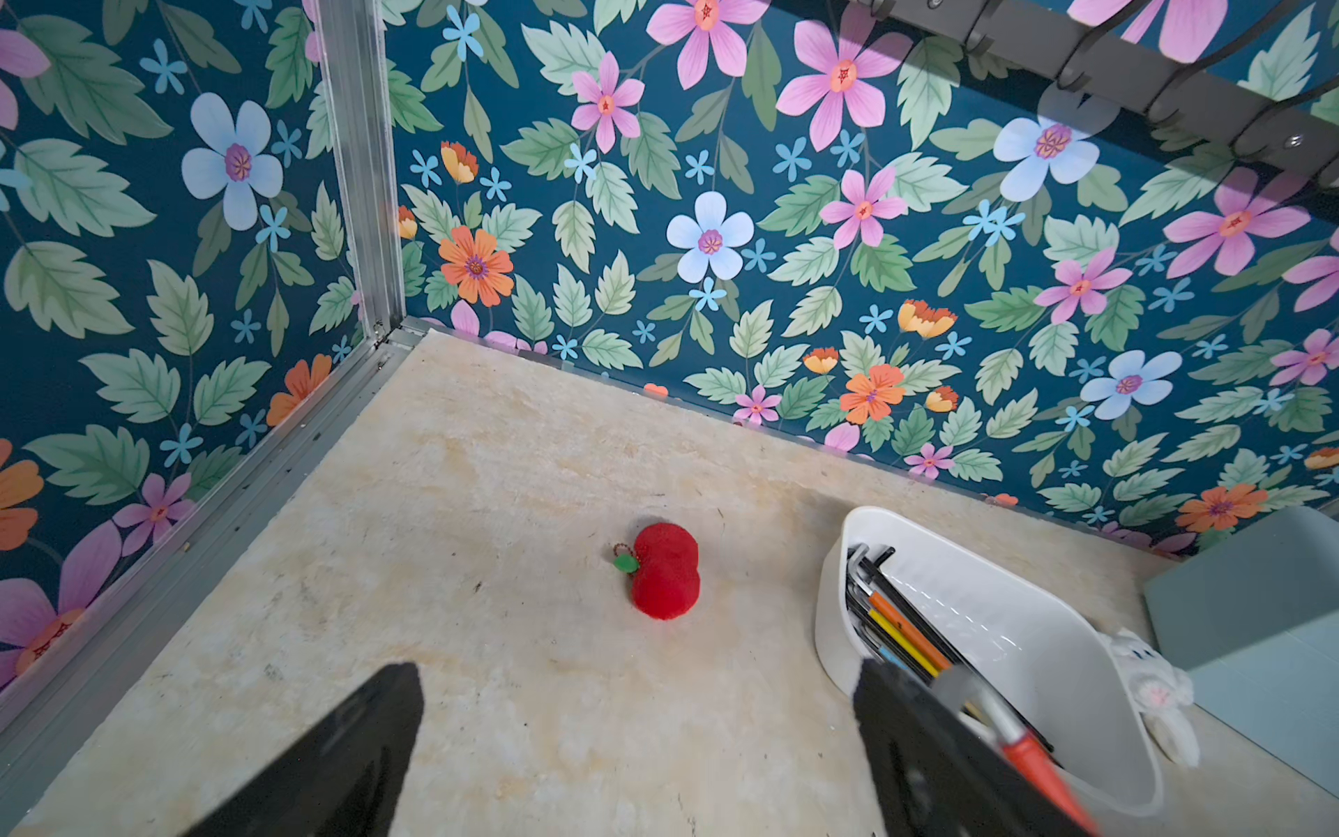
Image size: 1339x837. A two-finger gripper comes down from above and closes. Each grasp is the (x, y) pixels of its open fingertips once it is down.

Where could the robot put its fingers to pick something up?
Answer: [[612, 547], [705, 603]]

